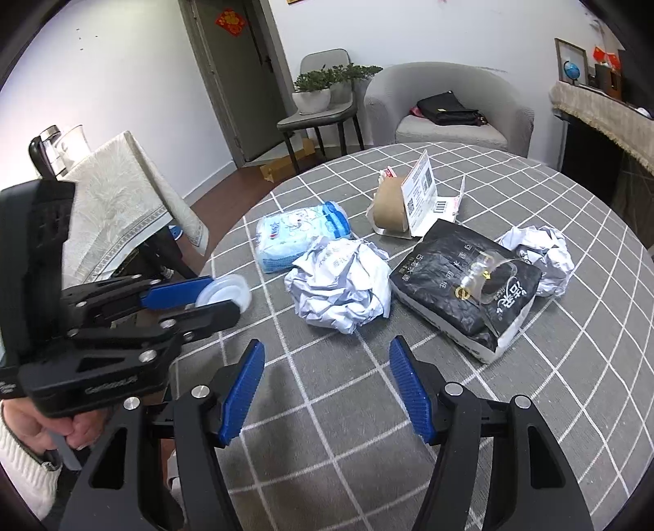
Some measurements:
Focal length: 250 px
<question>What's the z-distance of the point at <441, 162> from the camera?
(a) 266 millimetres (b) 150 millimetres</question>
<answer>(a)</answer>
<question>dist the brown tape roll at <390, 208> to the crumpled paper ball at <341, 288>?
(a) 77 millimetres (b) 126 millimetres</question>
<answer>(a)</answer>
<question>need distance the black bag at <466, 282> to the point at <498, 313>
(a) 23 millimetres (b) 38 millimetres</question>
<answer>(a)</answer>
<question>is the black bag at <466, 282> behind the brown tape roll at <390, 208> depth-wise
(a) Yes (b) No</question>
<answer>(b)</answer>
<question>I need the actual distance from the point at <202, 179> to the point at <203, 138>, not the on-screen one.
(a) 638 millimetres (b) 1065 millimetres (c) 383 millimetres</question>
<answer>(c)</answer>
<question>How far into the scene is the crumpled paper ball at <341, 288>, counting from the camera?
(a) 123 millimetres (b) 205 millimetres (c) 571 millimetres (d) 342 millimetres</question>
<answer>(a)</answer>
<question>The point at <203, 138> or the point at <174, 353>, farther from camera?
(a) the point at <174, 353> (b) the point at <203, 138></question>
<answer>(b)</answer>
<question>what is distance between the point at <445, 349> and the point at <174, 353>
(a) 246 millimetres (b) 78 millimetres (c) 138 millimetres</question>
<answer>(c)</answer>
